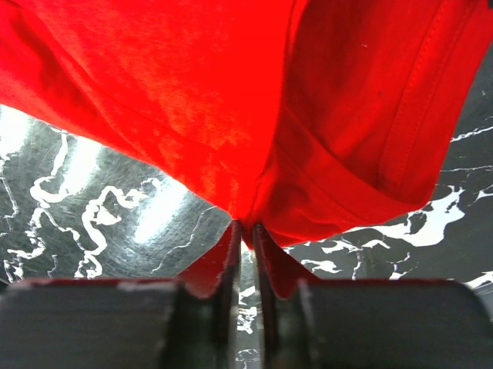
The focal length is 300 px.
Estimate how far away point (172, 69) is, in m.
0.13
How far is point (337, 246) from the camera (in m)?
0.17
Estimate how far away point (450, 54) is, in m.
0.10
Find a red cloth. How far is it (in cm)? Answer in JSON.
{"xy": [303, 114], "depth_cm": 13.3}
